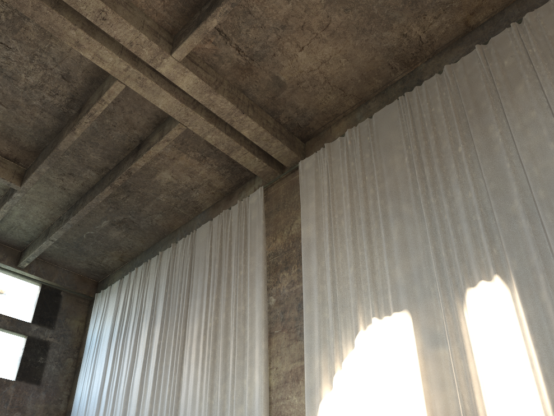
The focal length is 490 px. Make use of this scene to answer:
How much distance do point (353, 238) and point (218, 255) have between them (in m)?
3.96

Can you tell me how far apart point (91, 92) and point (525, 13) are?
8.08m

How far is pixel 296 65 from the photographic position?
986 cm

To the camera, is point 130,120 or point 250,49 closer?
point 250,49

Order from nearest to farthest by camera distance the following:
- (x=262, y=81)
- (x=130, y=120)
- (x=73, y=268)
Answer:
(x=262, y=81) < (x=130, y=120) < (x=73, y=268)

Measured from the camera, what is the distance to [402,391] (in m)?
6.64

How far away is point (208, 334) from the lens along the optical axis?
10414 mm

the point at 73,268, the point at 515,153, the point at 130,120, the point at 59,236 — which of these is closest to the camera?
the point at 515,153

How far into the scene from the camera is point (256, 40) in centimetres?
944

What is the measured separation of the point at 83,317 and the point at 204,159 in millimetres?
7631

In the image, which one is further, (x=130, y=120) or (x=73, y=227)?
(x=73, y=227)

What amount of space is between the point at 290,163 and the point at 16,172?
651 centimetres

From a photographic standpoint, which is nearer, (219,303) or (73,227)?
(219,303)

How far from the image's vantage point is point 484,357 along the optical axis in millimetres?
6087

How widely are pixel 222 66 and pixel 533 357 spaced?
7348 millimetres

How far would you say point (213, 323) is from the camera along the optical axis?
10386 millimetres

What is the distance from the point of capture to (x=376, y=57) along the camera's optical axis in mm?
9740

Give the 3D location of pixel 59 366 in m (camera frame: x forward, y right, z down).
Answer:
(14.39, -6.59, 4.77)

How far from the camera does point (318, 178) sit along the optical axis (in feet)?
33.6

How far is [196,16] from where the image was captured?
352 inches

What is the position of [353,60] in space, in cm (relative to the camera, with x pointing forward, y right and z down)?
(979, 145, -275)

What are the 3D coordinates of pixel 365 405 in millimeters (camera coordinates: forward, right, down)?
(6893, 1296, 2870)

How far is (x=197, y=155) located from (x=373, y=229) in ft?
16.5
